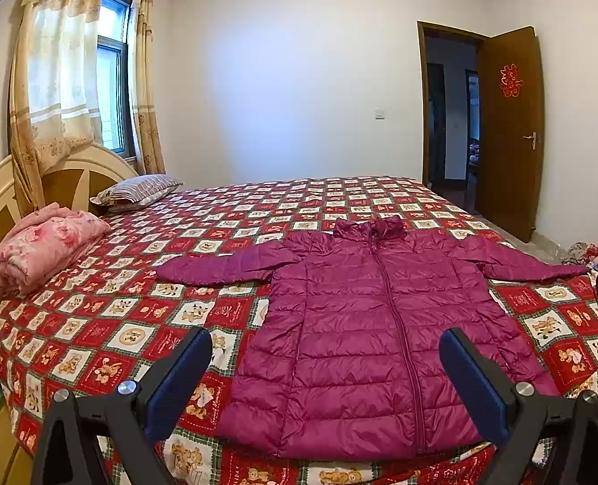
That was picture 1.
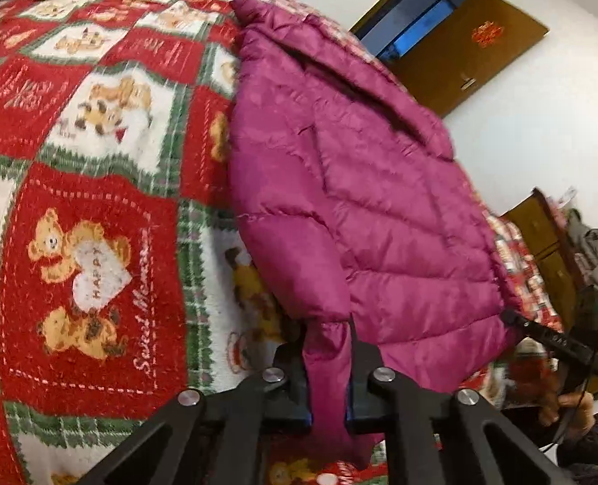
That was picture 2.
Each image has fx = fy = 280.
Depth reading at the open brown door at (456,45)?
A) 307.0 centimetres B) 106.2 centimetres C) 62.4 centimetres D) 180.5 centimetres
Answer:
D
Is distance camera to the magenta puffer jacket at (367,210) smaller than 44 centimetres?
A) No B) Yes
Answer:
B
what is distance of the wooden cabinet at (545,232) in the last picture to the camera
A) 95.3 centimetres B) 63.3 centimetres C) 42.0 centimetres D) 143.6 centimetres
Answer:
A
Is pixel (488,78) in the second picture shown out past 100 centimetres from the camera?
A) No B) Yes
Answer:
B
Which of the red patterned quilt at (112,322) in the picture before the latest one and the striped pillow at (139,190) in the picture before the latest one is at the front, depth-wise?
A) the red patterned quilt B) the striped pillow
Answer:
A
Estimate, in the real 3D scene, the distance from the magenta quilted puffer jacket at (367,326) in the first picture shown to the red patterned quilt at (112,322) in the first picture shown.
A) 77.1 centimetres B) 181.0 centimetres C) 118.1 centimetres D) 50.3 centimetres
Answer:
D
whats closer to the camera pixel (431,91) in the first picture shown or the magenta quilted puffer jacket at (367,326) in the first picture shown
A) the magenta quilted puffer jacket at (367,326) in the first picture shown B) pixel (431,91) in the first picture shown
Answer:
A
